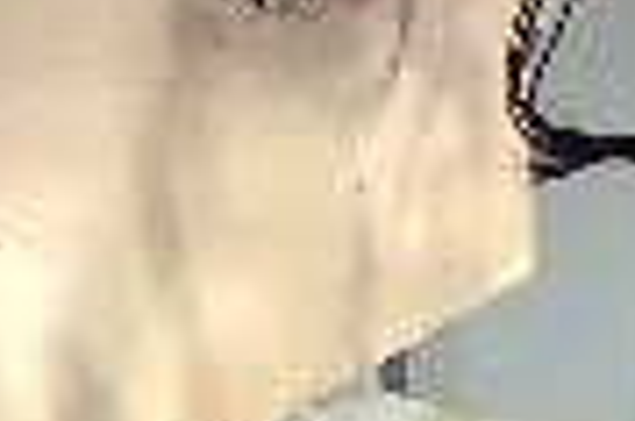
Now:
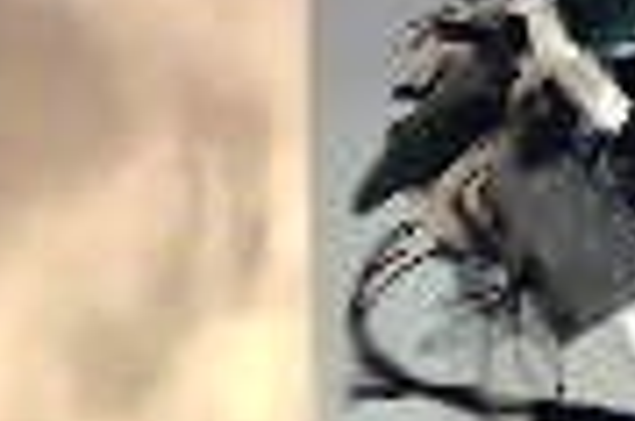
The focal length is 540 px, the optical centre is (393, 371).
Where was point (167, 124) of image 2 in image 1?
out of view
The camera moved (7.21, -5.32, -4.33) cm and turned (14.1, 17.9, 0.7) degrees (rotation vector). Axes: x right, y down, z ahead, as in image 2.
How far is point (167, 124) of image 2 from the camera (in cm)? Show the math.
Match in image 1: out of view, so can't triangulate
Estimated depth ≈ 48.3 cm
